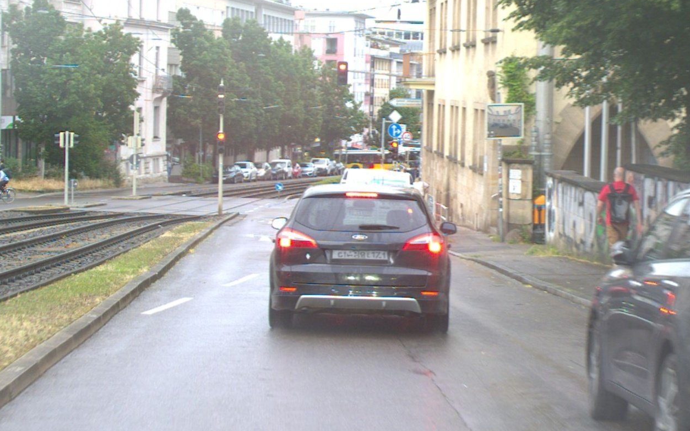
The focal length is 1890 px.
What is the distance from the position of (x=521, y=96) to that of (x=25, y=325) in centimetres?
3483

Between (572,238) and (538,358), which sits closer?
(538,358)

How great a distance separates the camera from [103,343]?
16863 millimetres

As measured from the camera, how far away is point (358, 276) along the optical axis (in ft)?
58.1

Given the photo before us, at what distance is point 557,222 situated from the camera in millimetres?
49206

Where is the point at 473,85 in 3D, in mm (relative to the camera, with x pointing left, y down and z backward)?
(-4354, -4391, -64075)

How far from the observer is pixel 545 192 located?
1899 inches

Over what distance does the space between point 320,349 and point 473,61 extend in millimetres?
47385

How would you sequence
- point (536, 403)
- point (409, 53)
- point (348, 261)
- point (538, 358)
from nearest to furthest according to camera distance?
point (536, 403) < point (538, 358) < point (348, 261) < point (409, 53)

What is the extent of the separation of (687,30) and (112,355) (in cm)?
1239

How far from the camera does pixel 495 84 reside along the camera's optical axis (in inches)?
2233

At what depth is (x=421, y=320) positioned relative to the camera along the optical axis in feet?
58.3

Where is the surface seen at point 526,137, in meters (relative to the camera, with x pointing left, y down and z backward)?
(-4.67, -2.00, -48.49)

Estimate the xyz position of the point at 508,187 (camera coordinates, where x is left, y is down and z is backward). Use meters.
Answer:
(-4.65, -0.80, -53.63)

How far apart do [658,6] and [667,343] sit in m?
17.3

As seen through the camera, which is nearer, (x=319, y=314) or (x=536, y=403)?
(x=536, y=403)

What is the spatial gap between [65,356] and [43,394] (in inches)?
54.9

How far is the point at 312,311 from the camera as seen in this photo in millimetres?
17891

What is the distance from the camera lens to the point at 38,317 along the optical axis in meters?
17.3

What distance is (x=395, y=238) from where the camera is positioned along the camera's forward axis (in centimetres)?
1776

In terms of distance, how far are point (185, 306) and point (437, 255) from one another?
510 cm

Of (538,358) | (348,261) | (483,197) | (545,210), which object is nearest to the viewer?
(538,358)

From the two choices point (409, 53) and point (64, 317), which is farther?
point (409, 53)
